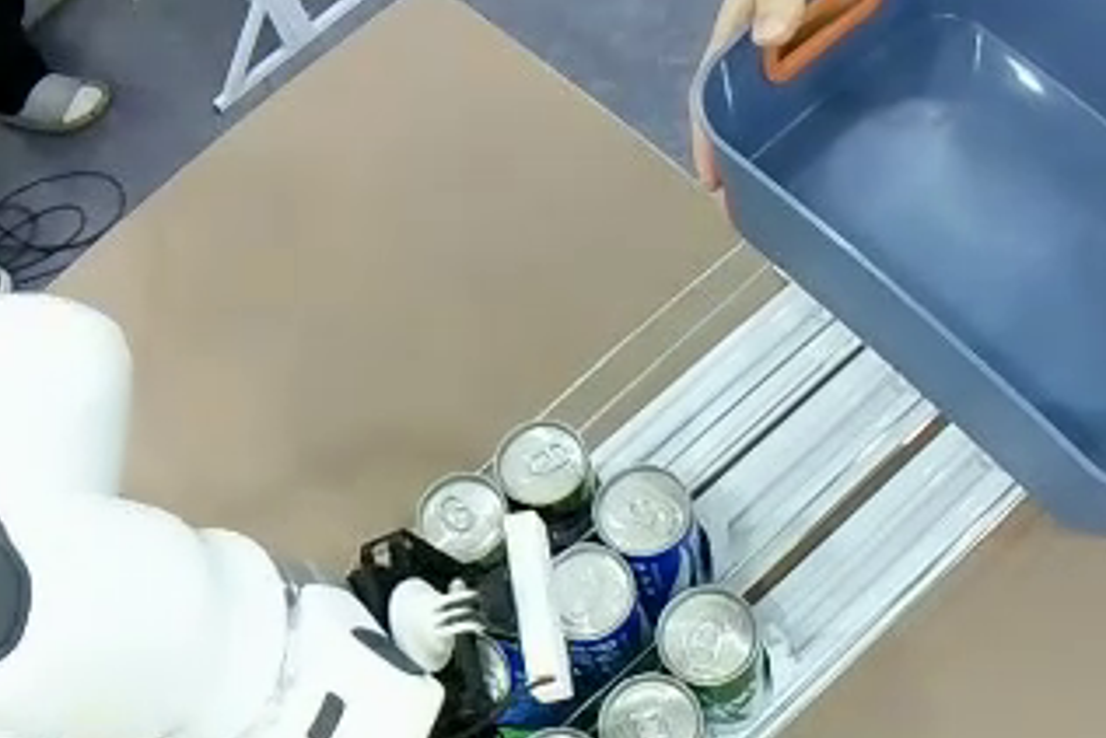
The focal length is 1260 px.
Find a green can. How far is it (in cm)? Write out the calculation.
Position in the image: (712, 634)
Endpoints: (685, 680), (755, 616)
Apparent span = √((755 − 685)² + (680 − 616)²) = 95 px
True span ≈ 4.7 cm
Depth = focal length × true span / apparent span = 1260 × 4.7 / 95 = 62.3 cm
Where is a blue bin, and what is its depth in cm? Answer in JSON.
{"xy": [985, 159], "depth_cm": 62.5}
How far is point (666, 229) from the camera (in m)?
0.868
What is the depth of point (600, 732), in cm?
65.0
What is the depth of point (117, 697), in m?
0.404
